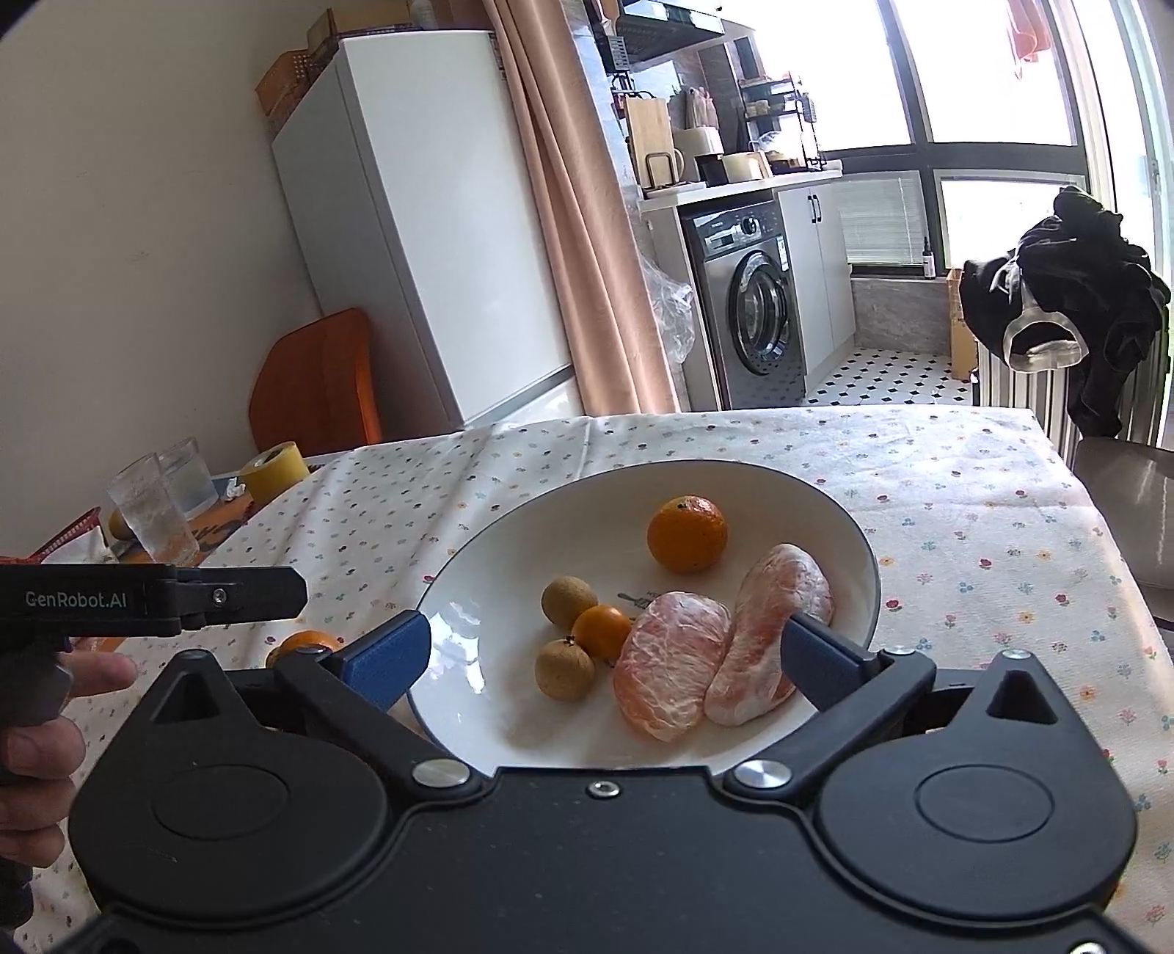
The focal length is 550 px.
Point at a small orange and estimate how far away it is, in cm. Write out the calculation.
Position in the image: (687, 531)
Edges: (646, 534), (727, 534)
Span in the image = 727 − 646 = 81 px
True span ≈ 4.0 cm
Distance = focal length × true span ÷ span in the image = 550 × 4.0 ÷ 81 = 27.2 cm
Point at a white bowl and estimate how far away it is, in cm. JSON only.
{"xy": [478, 700], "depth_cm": 21.7}
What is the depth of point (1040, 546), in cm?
21.2
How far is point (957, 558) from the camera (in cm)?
22.6
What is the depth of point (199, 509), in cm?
61.1
